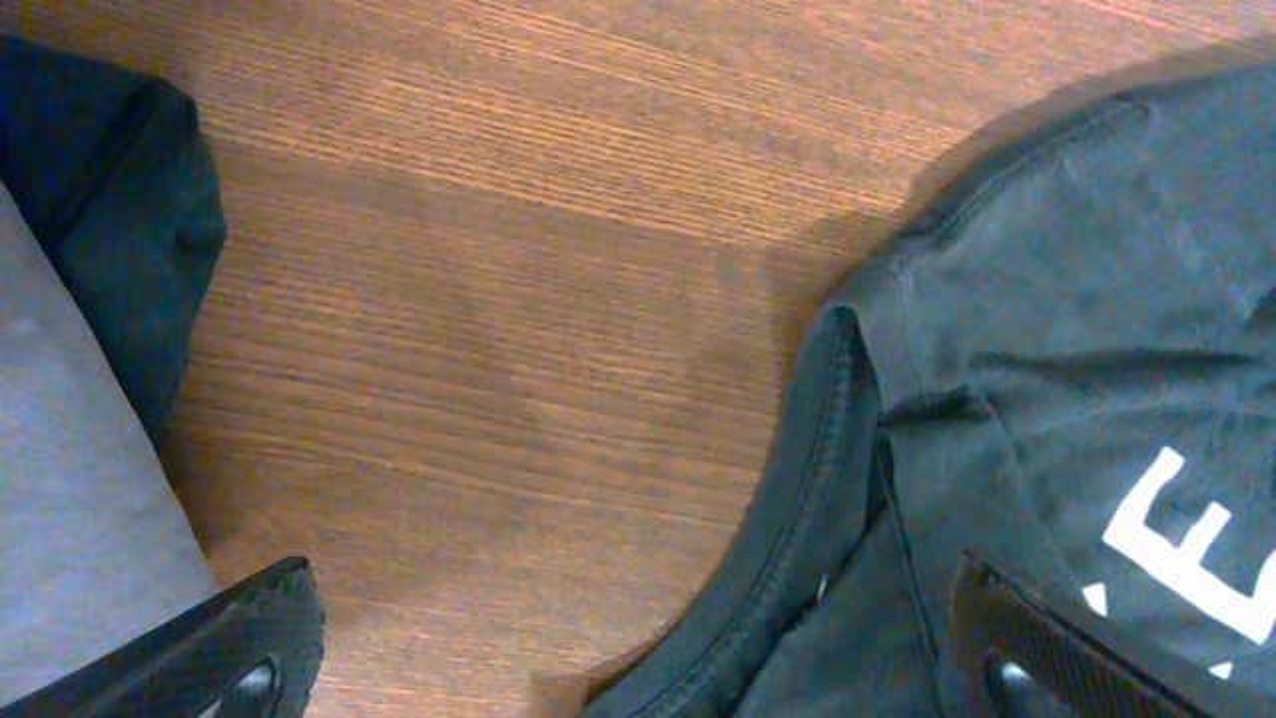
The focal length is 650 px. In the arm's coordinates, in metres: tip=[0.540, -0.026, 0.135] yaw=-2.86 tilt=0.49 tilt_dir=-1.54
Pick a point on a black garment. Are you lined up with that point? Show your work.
Black garment: at (108, 176)
Where the gripper would land: (585, 461)
Offset right in the image ≈ -0.129 m
Offset up in the image ≈ 0.082 m
Image right, in the arm's axes = (cos(yaw), sin(yaw)) = (cos(-2.86), sin(-2.86)) = (-0.961, -0.278)
Image up, in the arm's axes = (-sin(yaw), cos(yaw)) = (0.278, -0.961)
Move = offset right × image right + offset up × image up = -0.129 × (-0.961, -0.278) + 0.082 × (0.278, -0.961) = (0.147, -0.043) m
Goal = tip + move = (0.540, -0.026) + (0.147, -0.043) = (0.687, -0.069) m
Length of the move = √(0.147² + (-0.043)²) = 0.153 m
Lined up (within 0.02 m)? 0.153 ≥ 0.02, so no
